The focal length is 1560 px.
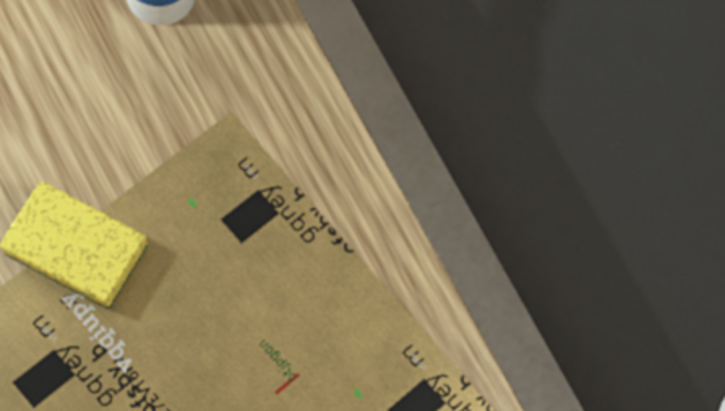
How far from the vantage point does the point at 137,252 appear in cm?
131.2

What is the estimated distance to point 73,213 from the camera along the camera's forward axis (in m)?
1.316

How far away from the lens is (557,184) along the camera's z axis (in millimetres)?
1665

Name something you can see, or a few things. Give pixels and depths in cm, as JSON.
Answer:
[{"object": "sponge", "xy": [73, 244], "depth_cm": 130.8}]

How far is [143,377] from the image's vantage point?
130.7cm

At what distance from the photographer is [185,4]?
138.5cm
